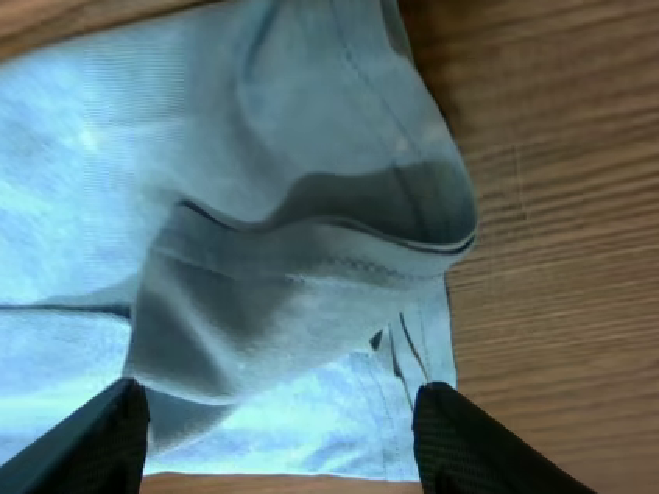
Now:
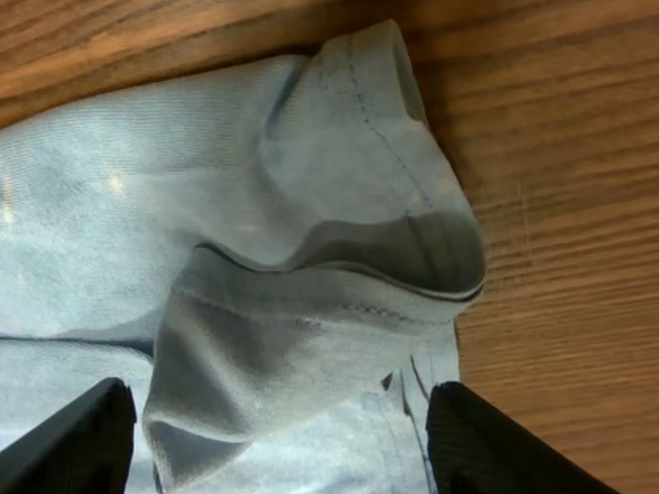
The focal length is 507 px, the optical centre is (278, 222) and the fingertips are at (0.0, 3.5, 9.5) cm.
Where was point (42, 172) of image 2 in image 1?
[8, 126]
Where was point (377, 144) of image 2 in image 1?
[361, 86]
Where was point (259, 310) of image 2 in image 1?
[242, 269]
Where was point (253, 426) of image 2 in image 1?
[237, 388]
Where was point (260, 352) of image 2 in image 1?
[244, 313]
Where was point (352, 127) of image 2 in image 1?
[334, 66]
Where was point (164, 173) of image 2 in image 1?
[137, 125]
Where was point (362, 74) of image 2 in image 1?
[342, 7]
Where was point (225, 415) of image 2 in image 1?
[207, 377]
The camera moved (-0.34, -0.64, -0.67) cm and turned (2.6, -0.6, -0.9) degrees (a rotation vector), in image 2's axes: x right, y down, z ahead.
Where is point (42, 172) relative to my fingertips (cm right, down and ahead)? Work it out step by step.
Match in image 1: (8, 126)
Lens distortion: small
Corrected for the turn = (8, 126) rotated by (-2.6, 0.6, 0.9) degrees = (18, 146)
Shift in y = 146 - 172 = -26 px
Pixels from centre = 146 - 222 = -76 px
Depth = (focal length · move down - pixels from centre · move ahead) / shift = (507 · (-0.64) - (-76) · (-0.67)) / (-26) = (-324.48 - 50.92) / (-26) = -375.4 / (-26) = 14.4 cm
Right of the camera = (x - centre x) · depth / focal length = (42 - 278) · 14.4 / 507 = -6.7 cm
Down from the camera = (y - centre y) · depth / focal length = (172 - 222) · 14.4 / 507 = -1.4 cm
From the fingertips = (right, down, depth) - fingertips = (-6.7, -1.4, 14.4) - (0.0, 3.5, 9.5) = (-6.7, -4.9, 4.9) cm
Is that point where the fingertips would close? no
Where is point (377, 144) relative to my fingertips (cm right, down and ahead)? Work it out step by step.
Match in image 1: (361, 86)
Lens distortion: small
Corrected for the turn = (361, 86) rotated by (-2.6, 0.6, 0.9) degrees = (367, 112)
Shift in y = 112 - 144 = -32 px
Pixels from centre = 112 - 222 = -110 px
Depth = (focal length · move down - pixels from centre · move ahead) / shift = (507 · (-0.64) - (-110) · (-0.67)) / (-32) = (-324.48 - 73.7) / (-32) = -398.18 / (-32) = 12.4 cm
Right of the camera = (x - centre x) · depth / focal length = (377 - 278) · 12.4 / 507 = 2.4 cm
Down from the camera = (y - centre y) · depth / focal length = (144 - 222) · 12.4 / 507 = -1.9 cm
From the fingertips = (right, down, depth) - fingertips = (2.4, -1.9, 12.4) - (0.0, 3.5, 9.5) = (2.4, -5.4, 2.9) cm
Is that point where the fingertips would close? no
